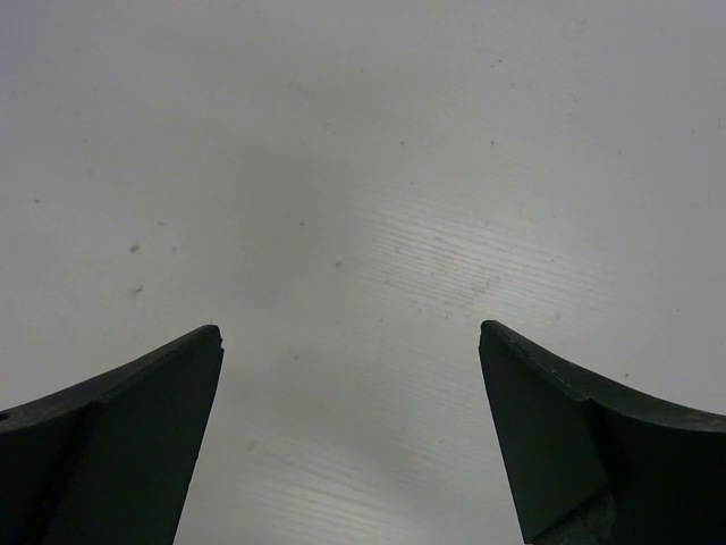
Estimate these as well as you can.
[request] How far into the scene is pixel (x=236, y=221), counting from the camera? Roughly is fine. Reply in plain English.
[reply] Looking through the camera, pixel (x=236, y=221) is about 29cm away.
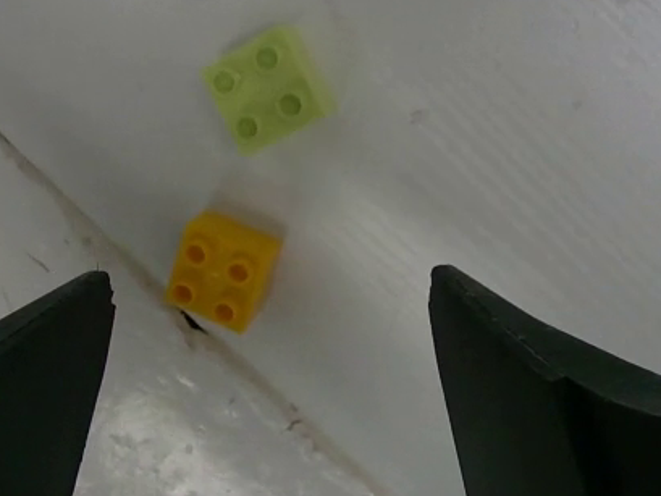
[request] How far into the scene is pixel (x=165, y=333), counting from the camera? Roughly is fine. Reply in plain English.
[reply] Looking through the camera, pixel (x=165, y=333) is about 25cm away.
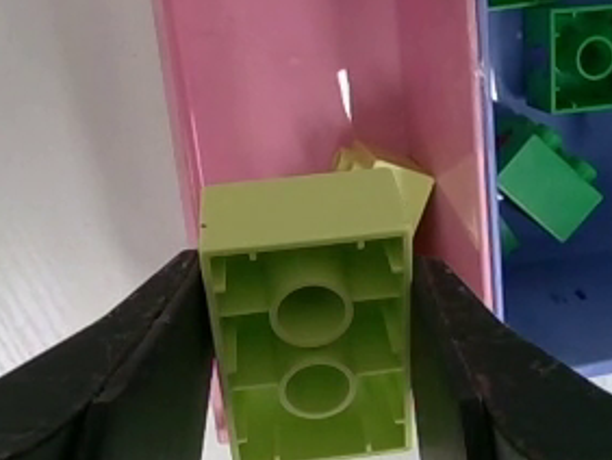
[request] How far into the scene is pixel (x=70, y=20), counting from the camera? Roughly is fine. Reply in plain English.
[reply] Looking through the camera, pixel (x=70, y=20) is about 25cm away.
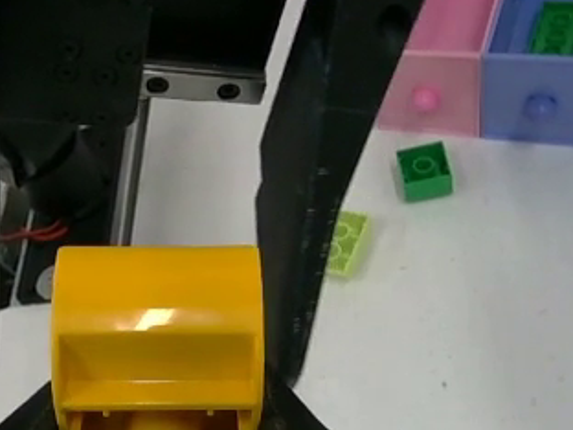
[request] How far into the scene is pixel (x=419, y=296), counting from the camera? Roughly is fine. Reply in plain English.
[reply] Looking through the camera, pixel (x=419, y=296) is about 47cm away.
